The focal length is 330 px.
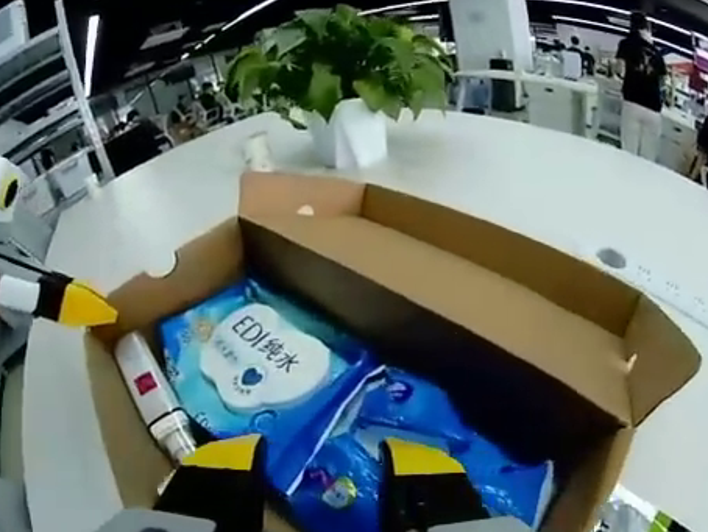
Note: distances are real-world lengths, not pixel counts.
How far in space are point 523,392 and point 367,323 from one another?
0.308 ft

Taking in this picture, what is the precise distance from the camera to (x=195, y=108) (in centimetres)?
506.0

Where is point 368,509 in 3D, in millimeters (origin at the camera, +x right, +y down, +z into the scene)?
(8, 95, 105)

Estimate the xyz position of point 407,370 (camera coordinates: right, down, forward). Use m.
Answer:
(0.029, 0.054, 0.164)

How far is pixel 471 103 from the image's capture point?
3.40 metres

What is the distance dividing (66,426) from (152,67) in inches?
252.81

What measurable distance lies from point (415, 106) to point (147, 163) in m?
1.25

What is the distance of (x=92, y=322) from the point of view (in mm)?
174

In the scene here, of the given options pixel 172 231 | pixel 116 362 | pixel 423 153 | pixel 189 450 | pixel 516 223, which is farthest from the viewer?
pixel 423 153

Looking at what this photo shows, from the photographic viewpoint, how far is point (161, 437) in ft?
0.52

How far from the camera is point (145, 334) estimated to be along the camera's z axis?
0.729 feet

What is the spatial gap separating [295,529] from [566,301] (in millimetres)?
249

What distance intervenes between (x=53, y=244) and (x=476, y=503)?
1041 millimetres

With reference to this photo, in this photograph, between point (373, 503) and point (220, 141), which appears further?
point (220, 141)

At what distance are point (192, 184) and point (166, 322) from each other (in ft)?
1.89

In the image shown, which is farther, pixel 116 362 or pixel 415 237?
pixel 415 237

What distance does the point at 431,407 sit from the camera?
132mm

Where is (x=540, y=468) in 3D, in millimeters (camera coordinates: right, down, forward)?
(78, 79, 100)

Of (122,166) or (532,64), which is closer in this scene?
(122,166)

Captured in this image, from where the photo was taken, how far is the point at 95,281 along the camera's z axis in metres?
0.40

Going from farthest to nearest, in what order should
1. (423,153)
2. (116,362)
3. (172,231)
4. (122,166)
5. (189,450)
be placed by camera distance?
(122,166)
(423,153)
(172,231)
(116,362)
(189,450)

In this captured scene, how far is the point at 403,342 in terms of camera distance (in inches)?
6.49

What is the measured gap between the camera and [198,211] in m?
0.54
